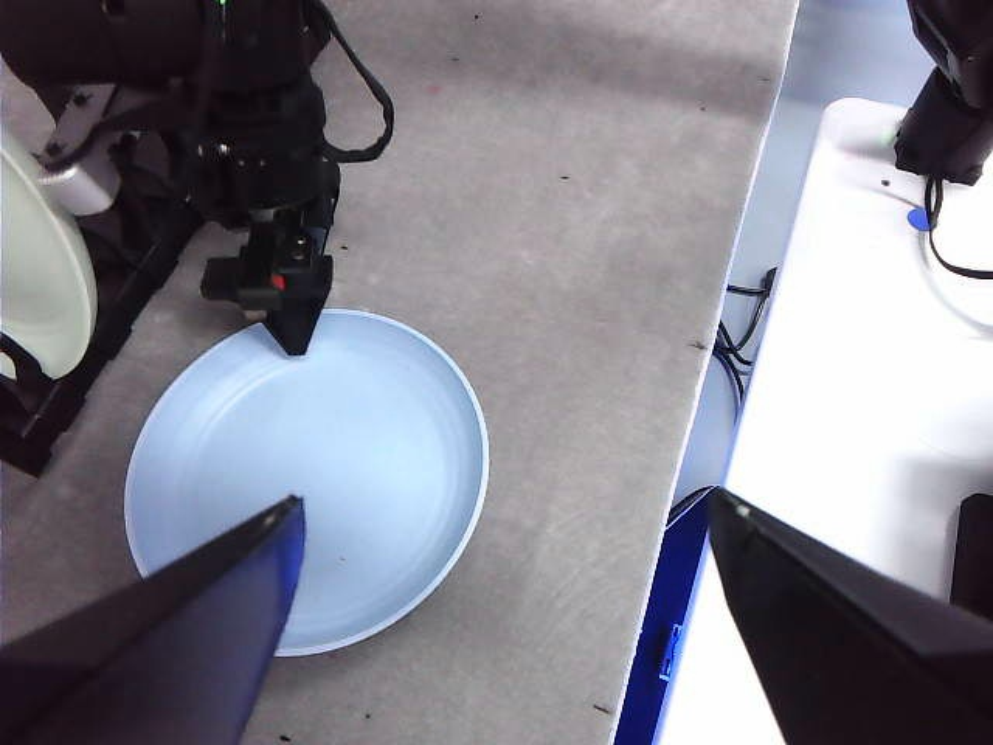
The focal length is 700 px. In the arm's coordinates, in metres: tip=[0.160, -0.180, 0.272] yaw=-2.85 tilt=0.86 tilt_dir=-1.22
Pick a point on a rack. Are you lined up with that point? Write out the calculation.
Rack: at (62, 390)
Spot straight below the gripper: (548, 671)
Offset right in the image ≈ -0.284 m
Offset up in the image ≈ 0.157 m
Image right, in the arm's axes = (cos(yaw), sin(yaw)) = (cos(-2.85), sin(-2.85)) = (-0.958, -0.287)
Image up, in the arm's axes = (-sin(yaw), cos(yaw)) = (0.287, -0.958)
Move = offset right * image right + offset up * image up = -0.284 * (-0.958, -0.287) + 0.157 * (0.287, -0.958) = (0.317, -0.069) m
New position = tip + move = (0.160, -0.180) + (0.317, -0.069) = (0.477, -0.249) m
Length of the move = sqrt(0.317^2 + (-0.069)^2) = 0.324 m
Lined up (within 0.02 m)? 0.324 >= 0.02, so no
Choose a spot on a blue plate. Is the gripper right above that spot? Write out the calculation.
Blue plate: at (309, 467)
Spot straight below the gripper: (548, 671)
Offset right in the image ≈ -0.134 m
Offset up in the image ≈ 0.110 m
Image right, in the arm's axes = (cos(yaw), sin(yaw)) = (cos(-2.85), sin(-2.85)) = (-0.958, -0.287)
Image up, in the arm's axes = (-sin(yaw), cos(yaw)) = (0.287, -0.958)
Move = offset right * image right + offset up * image up = -0.134 * (-0.958, -0.287) + 0.110 * (0.287, -0.958) = (0.160, -0.067) m
New position = tip + move = (0.160, -0.180) + (0.160, -0.067) = (0.320, -0.247) m
Length of the move = sqrt(0.160^2 + (-0.067)^2) = 0.173 m
Lined up (within 0.02 m)? 0.173 >= 0.02, so no
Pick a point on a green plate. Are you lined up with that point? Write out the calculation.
Green plate: at (30, 281)
Spot straight below the gripper: (548, 671)
Offset right in the image ≈ -0.281 m
Offset up in the image ≈ 0.198 m
Image right, in the arm's axes = (cos(yaw), sin(yaw)) = (cos(-2.85), sin(-2.85)) = (-0.958, -0.287)
Image up, in the arm's axes = (-sin(yaw), cos(yaw)) = (0.287, -0.958)
Move = offset right * image right + offset up * image up = -0.281 * (-0.958, -0.287) + 0.198 * (0.287, -0.958) = (0.326, -0.109) m
New position = tip + move = (0.160, -0.180) + (0.326, -0.109) = (0.486, -0.289) m
Length of the move = sqrt(0.326^2 + (-0.109)^2) = 0.344 m
Lined up (within 0.02 m)? 0.344 >= 0.02, so no
